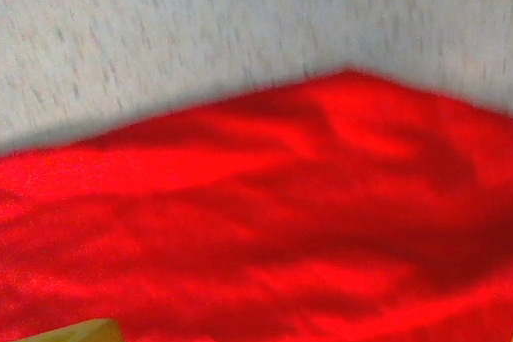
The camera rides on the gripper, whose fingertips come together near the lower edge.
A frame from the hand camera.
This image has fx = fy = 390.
The distance from the fingertips to the red cloth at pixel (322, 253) is 3.6 in.
